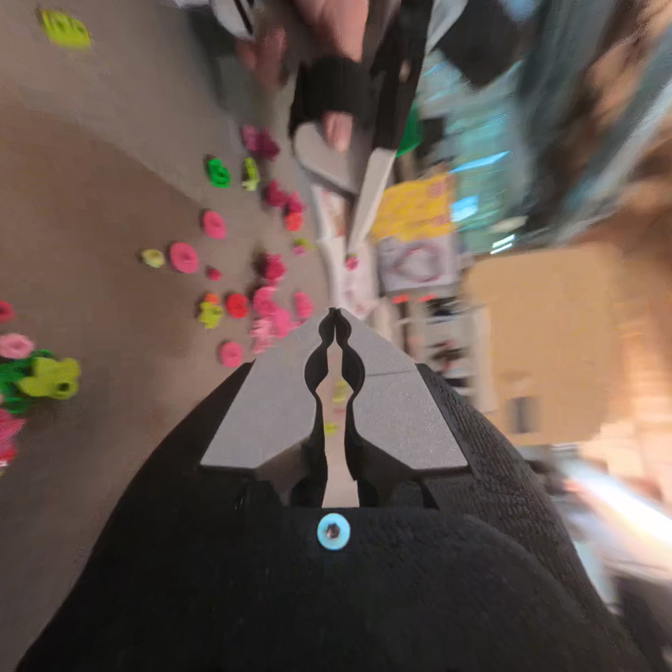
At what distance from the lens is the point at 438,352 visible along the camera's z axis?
3.99 m

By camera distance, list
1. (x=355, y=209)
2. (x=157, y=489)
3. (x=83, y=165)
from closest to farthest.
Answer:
(x=157, y=489)
(x=83, y=165)
(x=355, y=209)

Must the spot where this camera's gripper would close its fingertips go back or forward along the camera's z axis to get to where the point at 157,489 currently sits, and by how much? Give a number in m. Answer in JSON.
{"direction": "back", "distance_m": 0.093}

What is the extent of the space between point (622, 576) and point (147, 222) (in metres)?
0.75

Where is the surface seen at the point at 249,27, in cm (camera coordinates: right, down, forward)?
(-4.6, -16.6, 15.2)

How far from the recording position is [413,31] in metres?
0.14

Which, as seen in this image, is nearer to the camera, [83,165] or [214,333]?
[83,165]

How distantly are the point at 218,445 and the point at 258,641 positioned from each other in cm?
3.9

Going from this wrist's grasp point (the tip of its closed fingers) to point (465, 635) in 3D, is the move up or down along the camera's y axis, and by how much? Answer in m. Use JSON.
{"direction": "down", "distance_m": 0.055}

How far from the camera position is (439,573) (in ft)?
0.15

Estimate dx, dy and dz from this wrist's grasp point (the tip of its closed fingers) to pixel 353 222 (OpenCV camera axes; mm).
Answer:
(12, -62, 34)

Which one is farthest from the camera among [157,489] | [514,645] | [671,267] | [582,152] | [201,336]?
[582,152]

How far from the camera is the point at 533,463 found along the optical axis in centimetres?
161.7

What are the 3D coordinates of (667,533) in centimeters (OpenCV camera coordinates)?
(329.0, 196.0, 279.7)

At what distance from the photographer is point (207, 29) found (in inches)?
6.98

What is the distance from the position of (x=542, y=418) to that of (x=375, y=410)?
22.18 inches

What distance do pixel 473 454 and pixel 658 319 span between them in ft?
16.93

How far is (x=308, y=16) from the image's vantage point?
5.44 inches

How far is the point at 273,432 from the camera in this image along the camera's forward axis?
7.3 cm

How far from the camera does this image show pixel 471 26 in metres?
0.18

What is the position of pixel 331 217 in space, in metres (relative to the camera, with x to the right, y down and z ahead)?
(-0.005, -0.143, 0.340)

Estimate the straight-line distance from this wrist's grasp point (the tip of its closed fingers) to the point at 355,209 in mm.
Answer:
76

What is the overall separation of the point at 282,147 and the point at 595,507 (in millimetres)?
6609

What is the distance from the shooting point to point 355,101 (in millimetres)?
150

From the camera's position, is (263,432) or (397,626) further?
(263,432)

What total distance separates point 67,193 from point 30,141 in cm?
1.6

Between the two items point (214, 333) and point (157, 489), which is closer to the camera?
point (157, 489)
